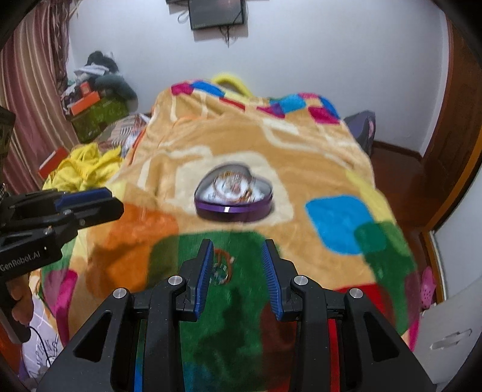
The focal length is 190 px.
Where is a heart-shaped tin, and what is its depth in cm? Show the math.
Pixel: (228, 194)
Opposite edges: (194, 192), (272, 192)
Span in the image = 272 - 194 = 78 px
Real span ≈ 9.8 cm
Depth = focal length · real span / span in the image = 190 · 9.8 / 78 = 23.9 cm
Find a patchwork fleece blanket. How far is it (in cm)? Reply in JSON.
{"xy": [330, 222], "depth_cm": 21.7}
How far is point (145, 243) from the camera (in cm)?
19.8
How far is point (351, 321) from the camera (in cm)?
4.9
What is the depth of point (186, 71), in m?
1.223
